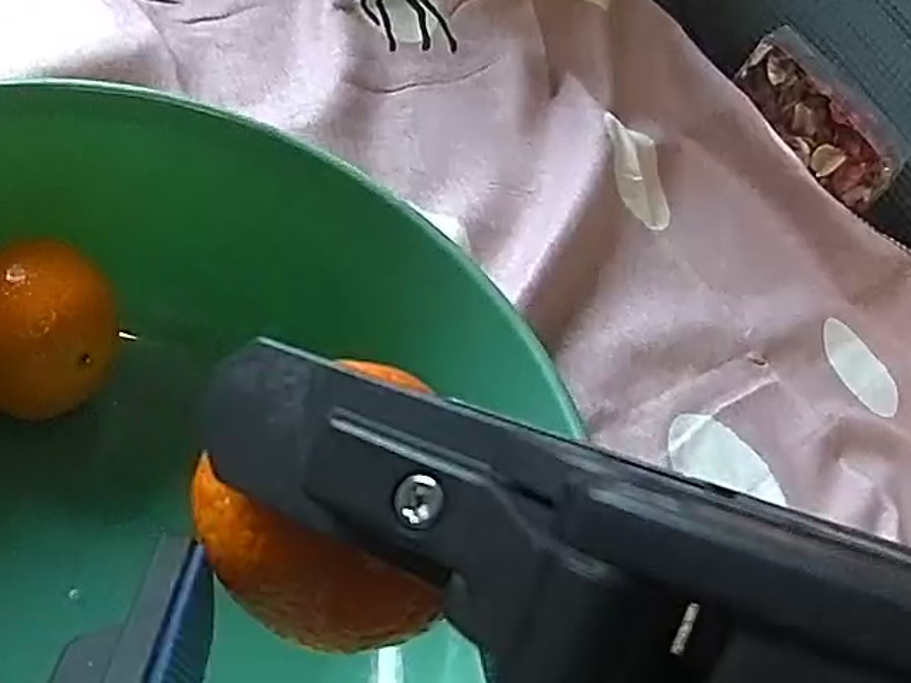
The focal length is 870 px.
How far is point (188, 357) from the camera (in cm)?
24.1
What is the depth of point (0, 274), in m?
0.20
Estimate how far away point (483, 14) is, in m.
0.46
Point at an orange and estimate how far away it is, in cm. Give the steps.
Position in the image: (308, 585)
Opposite edges: (192, 515), (405, 639)
Span in pixels = sqrt((405 - 192)^2 + (639 - 515)^2) = 246 px
Real span: about 3.3 cm
Depth = focal length * real span / span in pixels = 870 * 3.3 / 246 = 11.7 cm
